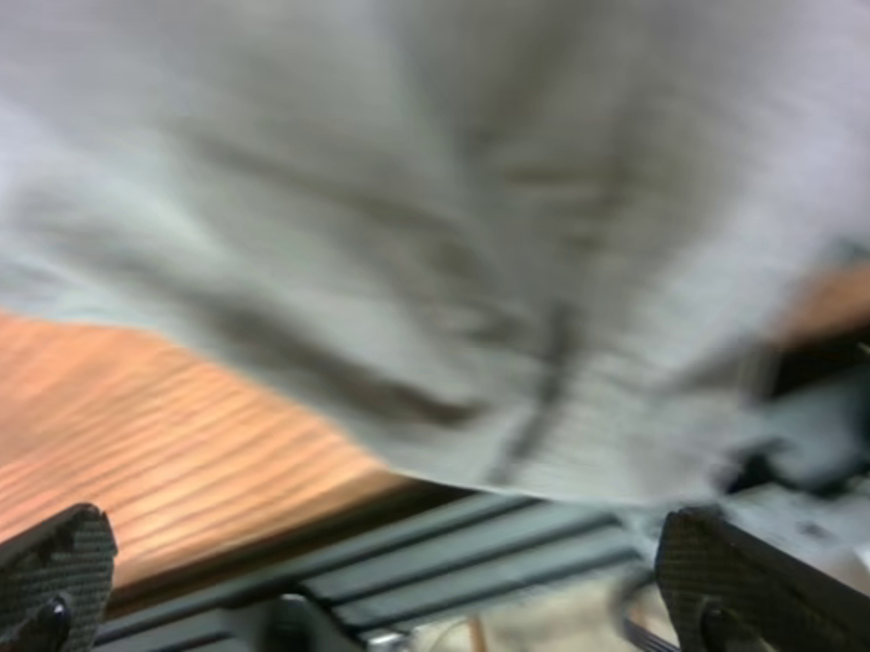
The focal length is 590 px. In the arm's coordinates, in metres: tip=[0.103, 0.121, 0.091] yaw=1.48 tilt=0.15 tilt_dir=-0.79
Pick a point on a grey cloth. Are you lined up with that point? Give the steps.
Grey cloth: at (468, 209)
Where the gripper would land: (418, 266)
Offset right in the image ~ 0.014 m
Offset up in the image ~ 0.019 m
Image right, in the arm's axes = (cos(yaw), sin(yaw)) = (cos(1.48), sin(1.48)) = (0.091, 0.996)
Image up, in the arm's axes = (-sin(yaw), cos(yaw)) = (-0.996, 0.091)
Move = offset right * image right + offset up * image up = 0.014 * (0.091, 0.996) + 0.019 * (-0.996, 0.091) = (-0.018, 0.016) m
New position = tip + move = (0.103, 0.121) + (-0.018, 0.016) = (0.085, 0.137) m
Length of the move = sqrt((-0.018)**2 + 0.016**2) = 0.024 m
Lined up (within 0.02 m)? 0.024 >= 0.02, so no
